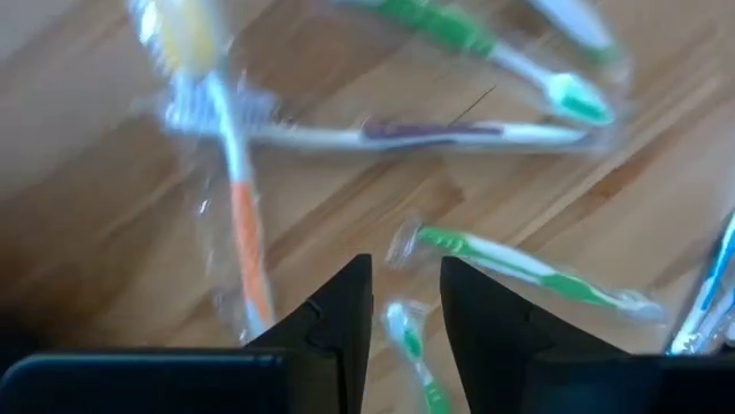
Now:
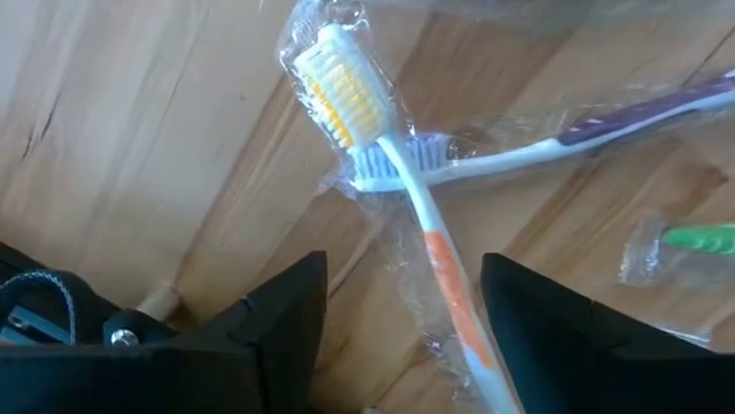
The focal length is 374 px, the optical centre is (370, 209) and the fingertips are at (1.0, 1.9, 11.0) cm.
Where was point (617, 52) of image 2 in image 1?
[416, 81]
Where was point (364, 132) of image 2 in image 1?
[193, 58]
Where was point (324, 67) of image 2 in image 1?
out of view
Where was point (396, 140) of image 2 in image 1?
[225, 84]
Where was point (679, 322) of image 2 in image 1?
[417, 302]
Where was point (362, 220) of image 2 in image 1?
[171, 159]
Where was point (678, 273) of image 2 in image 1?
[423, 262]
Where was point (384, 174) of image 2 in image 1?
[204, 116]
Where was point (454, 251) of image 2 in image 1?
[257, 208]
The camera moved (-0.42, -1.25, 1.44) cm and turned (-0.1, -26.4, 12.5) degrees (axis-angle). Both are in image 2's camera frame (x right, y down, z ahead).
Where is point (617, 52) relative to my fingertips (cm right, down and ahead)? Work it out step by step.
Match in image 1: (416, 81)
Lens distortion: small, but the point shifts too little to triangulate reliably
Depth by eye ~ 10.7 cm
Right of the camera ~ 7.2 cm
Down from the camera ~ -4.6 cm
From the fingertips = (right, down, depth) - fingertips = (7.2, -4.6, 10.7) - (1.0, 1.9, 11.0) = (6.2, -6.5, -0.3) cm
Between the fingers? no
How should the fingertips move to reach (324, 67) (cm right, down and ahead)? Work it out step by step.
Match in image 1: out of view, so can't triangulate
Depth by eye ~ 9.2 cm
Right of the camera = (x - centre x) * depth / focal length = (324 - 370) * 9.2 / 374 = -1.1 cm
Down from the camera = (y - centre y) * depth / focal length = (67 - 209) * 9.2 / 374 = -3.5 cm
From the fingertips = (right, down, depth) - fingertips = (-1.1, -3.5, 9.2) - (1.0, 1.9, 11.0) = (-2.1, -5.4, -1.8) cm
Between the fingers? no
